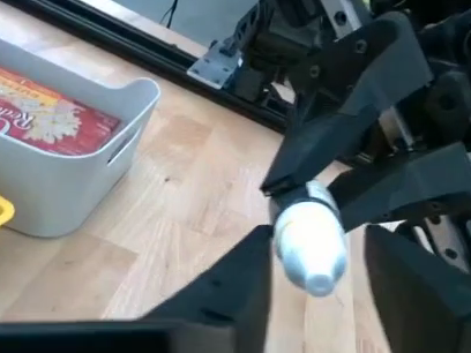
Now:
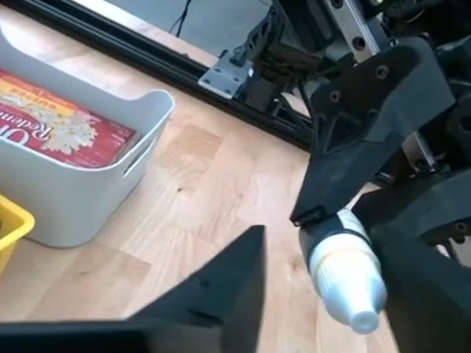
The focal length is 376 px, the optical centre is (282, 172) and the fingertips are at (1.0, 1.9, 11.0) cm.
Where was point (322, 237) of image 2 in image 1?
[287, 204]
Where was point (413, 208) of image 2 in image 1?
[386, 183]
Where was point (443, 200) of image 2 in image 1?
[417, 177]
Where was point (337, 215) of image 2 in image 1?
[305, 184]
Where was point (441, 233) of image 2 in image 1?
[416, 212]
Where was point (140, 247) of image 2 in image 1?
[126, 237]
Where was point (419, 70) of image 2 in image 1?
[397, 45]
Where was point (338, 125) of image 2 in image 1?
[317, 100]
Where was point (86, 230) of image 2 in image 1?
[70, 220]
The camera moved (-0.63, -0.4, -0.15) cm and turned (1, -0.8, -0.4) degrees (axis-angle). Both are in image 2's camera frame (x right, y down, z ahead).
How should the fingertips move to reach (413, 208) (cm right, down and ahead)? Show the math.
In image 1: (386, 183)
Lens distortion: small, but the parallax is too slight for a reliable depth
Depth ~ 13.2 cm
Right of the camera = (x - centre x) * depth / focal length = (413 - 282) * 13.2 / 376 = 4.6 cm
Down from the camera = (y - centre y) * depth / focal length = (208 - 172) * 13.2 / 376 = 1.3 cm
From the fingertips = (right, down, depth) - fingertips = (4.6, 1.3, 13.2) - (1.0, 1.9, 11.0) = (3.6, -0.6, 2.2) cm
Between the fingers? no
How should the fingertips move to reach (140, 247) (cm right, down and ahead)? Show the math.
In image 1: (126, 237)
Lens distortion: small
With the camera's turn undone = (126, 237) rotated by (-1, 0.8, 0.4) degrees = (131, 242)
Shift in x = 131 - 140 = -9 px, too small to triangulate
Depth ~ 28.8 cm
Right of the camera = (x - centre x) * depth / focal length = (140 - 282) * 28.8 / 376 = -10.9 cm
Down from the camera = (y - centre y) * depth / focal length = (247 - 172) * 28.8 / 376 = 5.7 cm
From the fingertips = (right, down, depth) - fingertips = (-10.9, 5.7, 28.8) - (1.0, 1.9, 11.0) = (-11.9, 3.8, 17.8) cm
Between the fingers? no
